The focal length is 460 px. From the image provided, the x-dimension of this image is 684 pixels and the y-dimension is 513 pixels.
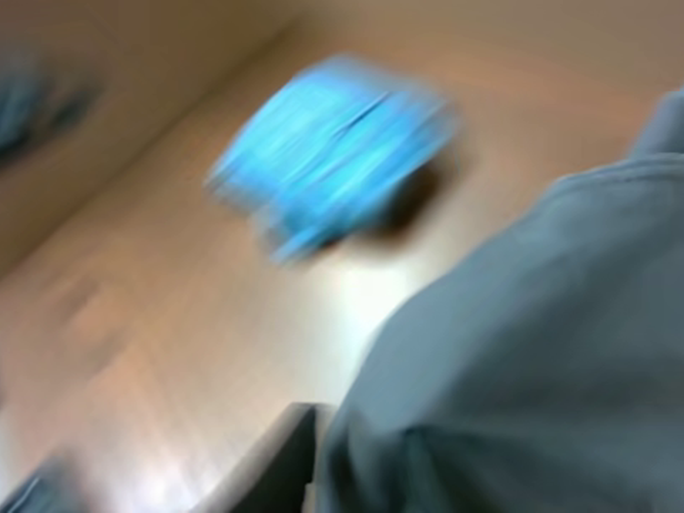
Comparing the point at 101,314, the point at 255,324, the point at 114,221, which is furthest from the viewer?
the point at 114,221

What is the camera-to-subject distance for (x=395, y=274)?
1.637 ft

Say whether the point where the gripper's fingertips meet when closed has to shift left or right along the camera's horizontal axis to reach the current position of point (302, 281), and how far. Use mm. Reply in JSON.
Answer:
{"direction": "left", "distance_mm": 48}

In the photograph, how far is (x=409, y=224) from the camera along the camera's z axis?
52.8 cm

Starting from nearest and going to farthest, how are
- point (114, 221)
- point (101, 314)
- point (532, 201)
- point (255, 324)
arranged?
point (532, 201) < point (255, 324) < point (101, 314) < point (114, 221)

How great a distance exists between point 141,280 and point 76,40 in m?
0.372

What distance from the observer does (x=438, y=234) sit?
0.507 metres

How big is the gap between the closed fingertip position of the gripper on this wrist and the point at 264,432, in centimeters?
39.3

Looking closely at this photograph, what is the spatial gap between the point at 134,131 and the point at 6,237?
261mm

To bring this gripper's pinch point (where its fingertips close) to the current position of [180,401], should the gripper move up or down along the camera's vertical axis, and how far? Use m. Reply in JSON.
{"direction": "down", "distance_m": 0.124}

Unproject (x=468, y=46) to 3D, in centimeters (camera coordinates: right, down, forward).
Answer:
(17.8, -29.7, 64.4)

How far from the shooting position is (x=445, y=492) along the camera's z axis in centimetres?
5.8

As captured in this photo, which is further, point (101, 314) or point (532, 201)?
point (101, 314)

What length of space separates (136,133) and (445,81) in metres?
0.525

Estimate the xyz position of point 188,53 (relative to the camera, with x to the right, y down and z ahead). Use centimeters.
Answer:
(-26.4, -35.0, 80.1)

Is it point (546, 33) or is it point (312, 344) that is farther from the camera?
point (546, 33)

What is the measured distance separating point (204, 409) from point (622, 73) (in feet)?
1.919

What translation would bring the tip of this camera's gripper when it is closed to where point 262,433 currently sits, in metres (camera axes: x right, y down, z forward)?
(-0.080, 0.139, 0.360)

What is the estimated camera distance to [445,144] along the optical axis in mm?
575

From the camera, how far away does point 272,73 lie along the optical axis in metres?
0.814

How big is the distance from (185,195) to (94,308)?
204 millimetres

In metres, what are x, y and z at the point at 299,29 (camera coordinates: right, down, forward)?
(-0.078, -0.426, 0.866)

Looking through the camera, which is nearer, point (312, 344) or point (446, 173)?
point (312, 344)

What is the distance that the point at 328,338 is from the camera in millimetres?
485

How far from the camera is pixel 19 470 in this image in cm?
53.9

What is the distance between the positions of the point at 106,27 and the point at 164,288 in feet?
1.369

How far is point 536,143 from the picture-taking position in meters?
0.527
